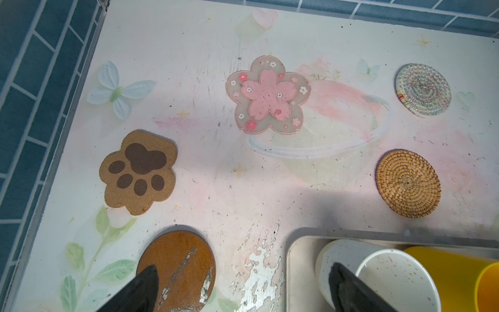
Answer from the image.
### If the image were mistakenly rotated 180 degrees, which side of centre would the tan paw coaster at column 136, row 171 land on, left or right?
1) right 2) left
1

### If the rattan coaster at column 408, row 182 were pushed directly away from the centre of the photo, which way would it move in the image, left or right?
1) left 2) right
2

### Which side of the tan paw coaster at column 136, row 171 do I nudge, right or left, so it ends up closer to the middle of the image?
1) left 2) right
1

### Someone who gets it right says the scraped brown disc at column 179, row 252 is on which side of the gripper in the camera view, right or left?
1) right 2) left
2

